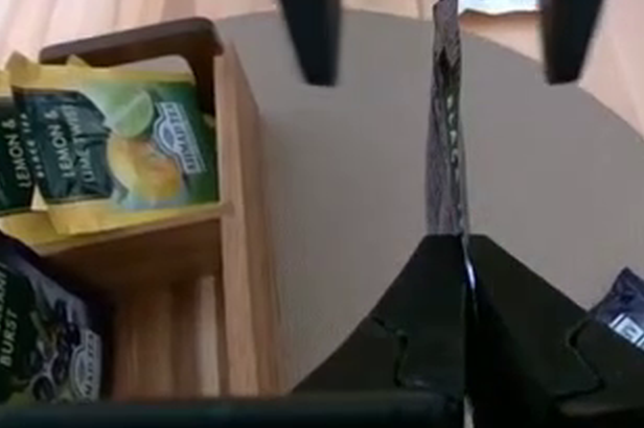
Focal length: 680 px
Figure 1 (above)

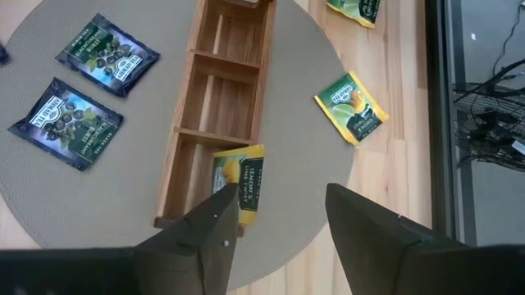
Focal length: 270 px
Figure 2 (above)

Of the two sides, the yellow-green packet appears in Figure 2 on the right.
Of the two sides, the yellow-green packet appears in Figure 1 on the left.
